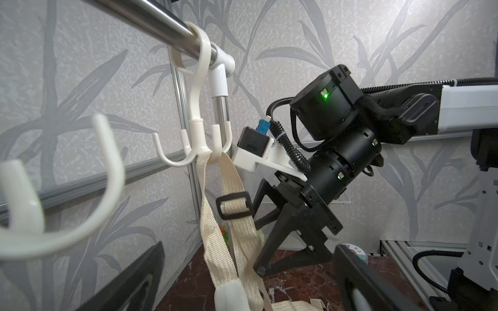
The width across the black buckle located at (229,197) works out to 3.9 cm.
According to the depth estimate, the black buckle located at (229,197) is 18.7 cm from the camera.
